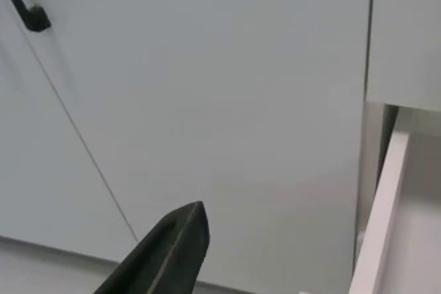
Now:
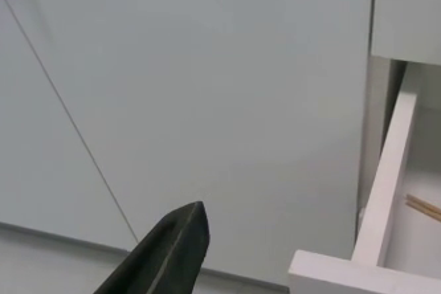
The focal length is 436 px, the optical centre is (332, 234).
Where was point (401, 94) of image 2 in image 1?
[395, 133]
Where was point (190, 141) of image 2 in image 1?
[198, 170]
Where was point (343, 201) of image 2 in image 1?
[342, 226]
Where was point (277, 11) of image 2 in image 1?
[281, 60]
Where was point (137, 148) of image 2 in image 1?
[147, 175]
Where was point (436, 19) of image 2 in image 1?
[427, 71]
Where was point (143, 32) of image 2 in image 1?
[156, 75]
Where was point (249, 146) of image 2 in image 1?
[254, 175]
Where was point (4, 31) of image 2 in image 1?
[26, 70]
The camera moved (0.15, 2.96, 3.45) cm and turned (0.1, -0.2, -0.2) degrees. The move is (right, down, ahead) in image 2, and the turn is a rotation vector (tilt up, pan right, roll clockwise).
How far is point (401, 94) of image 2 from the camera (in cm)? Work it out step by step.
Same point in image 1: (395, 133)
Lens distortion: small
With the camera's turn undone = (395, 133) rotated by (-0.1, 0.2, 0.2) degrees = (397, 134)
Shift in y = 134 - 94 = 40 px
Pixels from centre = 134 - 234 = -100 px
Depth = (focal length * move down - pixels from centre * move ahead) / shift = (436 * 2.96 - (-100) * 3.45) / 40 = (1290.56 - (-345)) / 40 = 1635.56 / 40 = 40.9 cm
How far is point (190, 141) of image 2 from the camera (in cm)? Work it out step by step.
Same point in image 1: (198, 170)
Lens distortion: small
With the camera's turn undone = (198, 170) rotated by (-0.1, 0.2, 0.2) degrees = (200, 170)
Shift in y = 170 - 141 = 29 px
Pixels from centre = 170 - 234 = -64 px
Depth = (focal length * move down - pixels from centre * move ahead) / shift = (436 * 2.96 - (-64) * 3.45) / 29 = (1290.56 - (-220.8)) / 29 = 1511.36 / 29 = 52.1 cm
